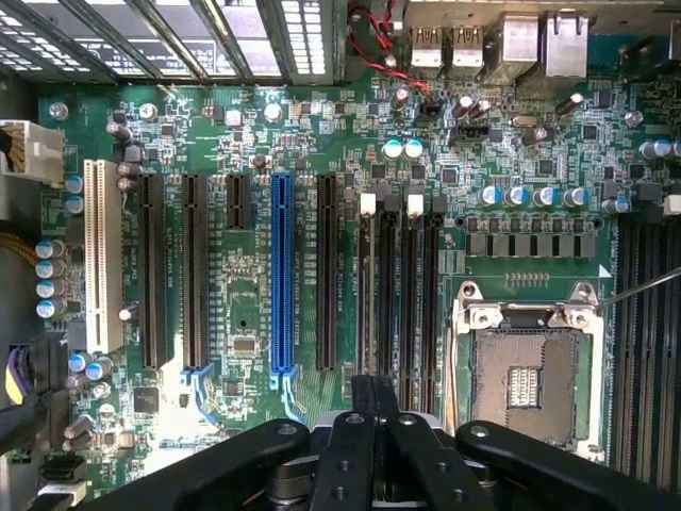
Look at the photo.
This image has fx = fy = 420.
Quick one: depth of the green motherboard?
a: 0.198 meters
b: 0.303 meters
a: 0.198 meters

